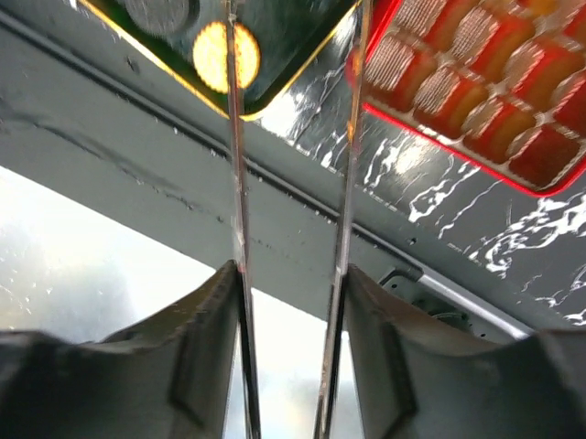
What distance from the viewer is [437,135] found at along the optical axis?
25.0 cm

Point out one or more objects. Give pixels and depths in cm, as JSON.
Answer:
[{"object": "red gridded tin", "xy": [477, 82], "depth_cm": 27.4}]

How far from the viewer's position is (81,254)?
1.233 ft

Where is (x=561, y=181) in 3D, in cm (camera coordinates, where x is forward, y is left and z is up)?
(26.5, -19.8, 3.1)

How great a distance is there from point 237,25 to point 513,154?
236 millimetres

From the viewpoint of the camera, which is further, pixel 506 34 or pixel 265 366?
pixel 265 366

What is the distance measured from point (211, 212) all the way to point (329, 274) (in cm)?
13.9

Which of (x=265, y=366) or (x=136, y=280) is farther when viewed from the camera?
(x=265, y=366)

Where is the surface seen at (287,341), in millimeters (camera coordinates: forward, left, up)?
(445, 12, -147)

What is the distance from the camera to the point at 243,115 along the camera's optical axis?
0.29 meters

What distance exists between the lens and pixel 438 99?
0.28 metres

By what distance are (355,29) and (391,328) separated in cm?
24.8

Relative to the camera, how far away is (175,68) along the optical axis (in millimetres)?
261

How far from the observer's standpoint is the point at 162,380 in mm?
60

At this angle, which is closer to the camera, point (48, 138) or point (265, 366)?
point (48, 138)

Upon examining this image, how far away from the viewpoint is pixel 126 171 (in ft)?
1.06

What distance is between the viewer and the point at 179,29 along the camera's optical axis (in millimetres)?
256
